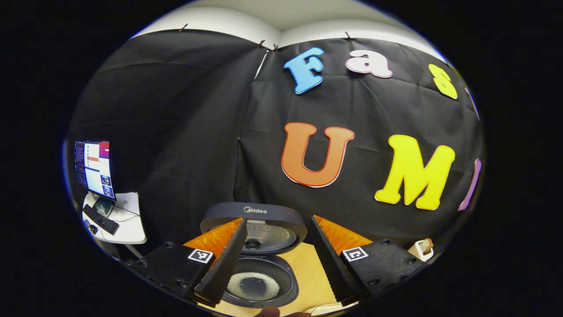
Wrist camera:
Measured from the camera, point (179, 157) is 61 cm away.
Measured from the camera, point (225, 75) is 62 cm away.
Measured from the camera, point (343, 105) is 51 cm away.
